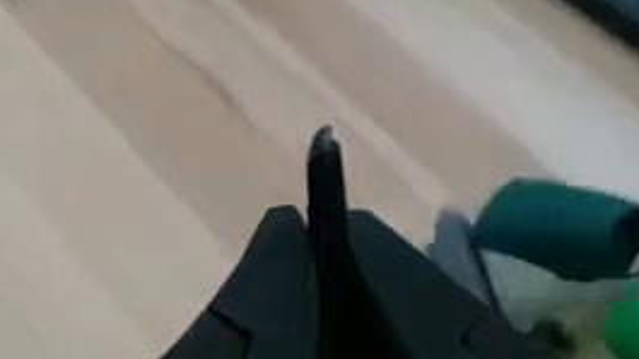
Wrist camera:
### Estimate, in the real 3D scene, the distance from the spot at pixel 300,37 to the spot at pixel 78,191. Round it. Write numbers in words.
thirteen centimetres

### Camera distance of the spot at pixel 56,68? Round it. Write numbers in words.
thirty-four centimetres

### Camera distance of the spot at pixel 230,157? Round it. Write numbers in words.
thirty-three centimetres

